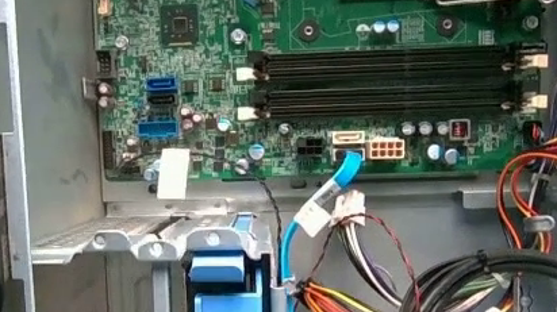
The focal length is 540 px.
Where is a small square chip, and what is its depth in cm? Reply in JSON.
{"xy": [177, 18], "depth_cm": 30.1}
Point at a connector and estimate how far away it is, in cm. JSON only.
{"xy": [381, 147], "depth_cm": 29.1}
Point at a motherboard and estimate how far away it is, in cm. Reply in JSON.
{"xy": [285, 29], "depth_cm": 29.8}
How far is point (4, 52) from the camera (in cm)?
15.7
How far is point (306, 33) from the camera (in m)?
0.297
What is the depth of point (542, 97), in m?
0.274
